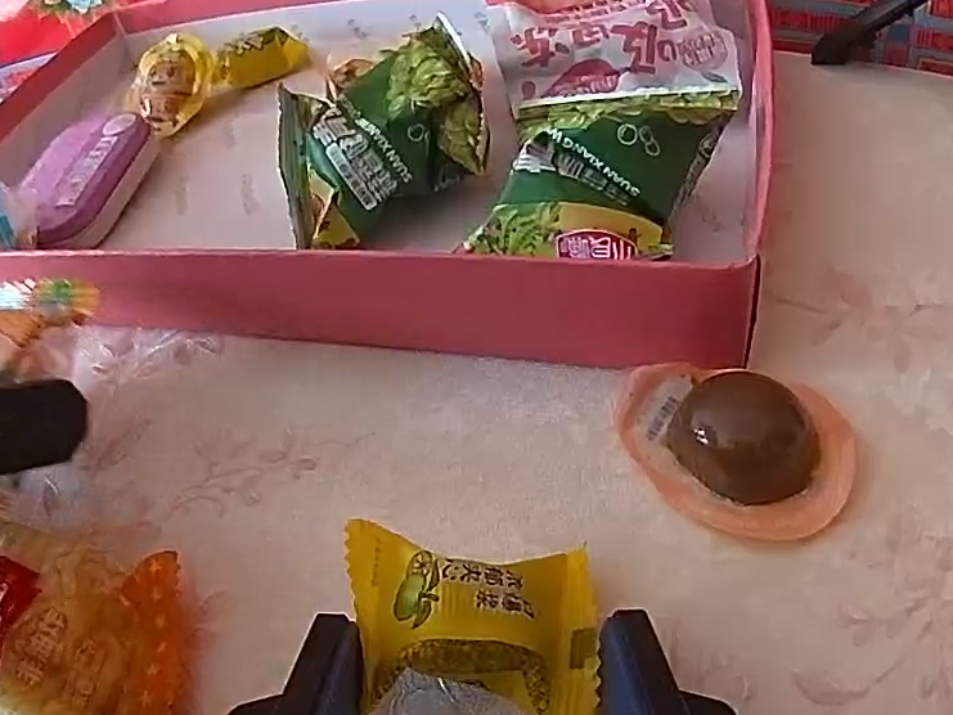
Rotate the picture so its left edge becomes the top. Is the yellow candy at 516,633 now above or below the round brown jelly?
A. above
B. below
A. above
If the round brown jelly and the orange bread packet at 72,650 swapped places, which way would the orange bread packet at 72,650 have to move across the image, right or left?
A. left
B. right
B. right
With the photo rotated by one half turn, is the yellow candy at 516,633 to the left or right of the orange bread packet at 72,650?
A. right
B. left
B. left
